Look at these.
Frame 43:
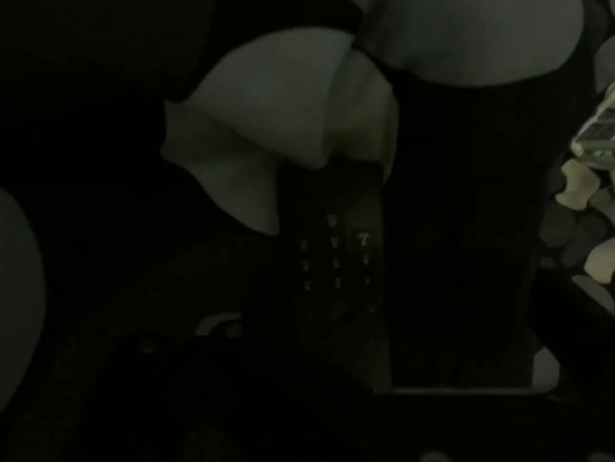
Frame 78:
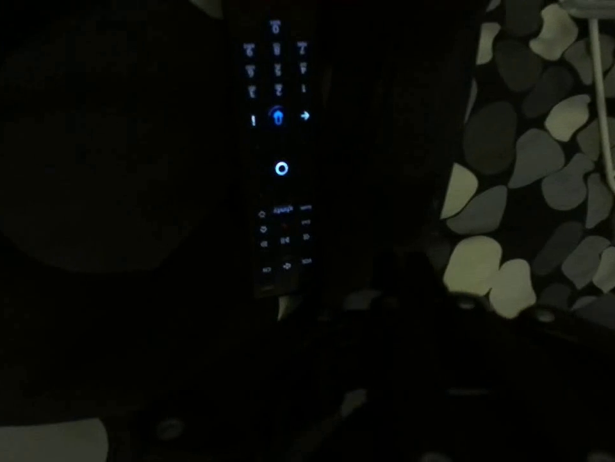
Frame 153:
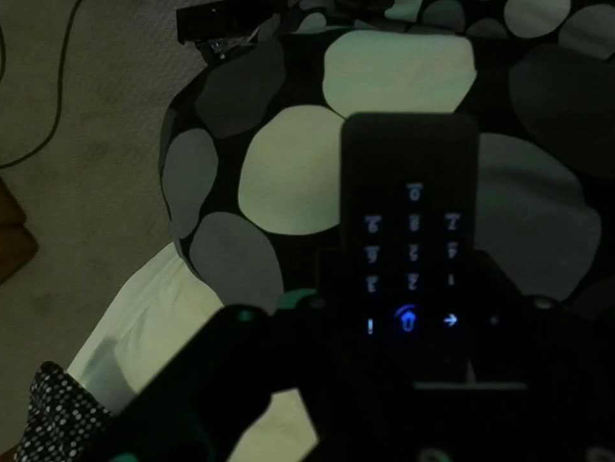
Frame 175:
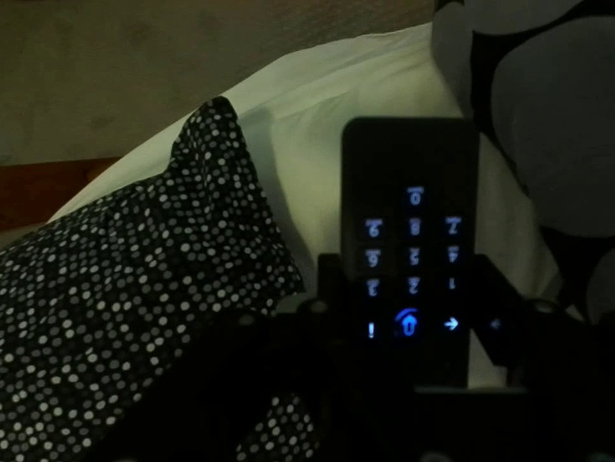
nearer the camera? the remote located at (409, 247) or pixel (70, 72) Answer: remote located at (409, 247)
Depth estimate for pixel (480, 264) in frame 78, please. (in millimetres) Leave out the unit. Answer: 389
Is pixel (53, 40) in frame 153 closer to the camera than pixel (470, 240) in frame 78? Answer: No.
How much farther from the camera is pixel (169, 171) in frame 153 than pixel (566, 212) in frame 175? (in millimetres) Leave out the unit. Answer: 176
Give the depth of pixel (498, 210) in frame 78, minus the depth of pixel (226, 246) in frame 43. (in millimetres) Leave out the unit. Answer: 217
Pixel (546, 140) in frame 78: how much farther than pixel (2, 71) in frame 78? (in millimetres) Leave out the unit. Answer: 220
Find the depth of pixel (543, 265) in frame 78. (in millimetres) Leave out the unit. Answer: 416
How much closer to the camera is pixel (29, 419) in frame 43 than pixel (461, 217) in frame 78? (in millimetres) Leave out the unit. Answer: 238
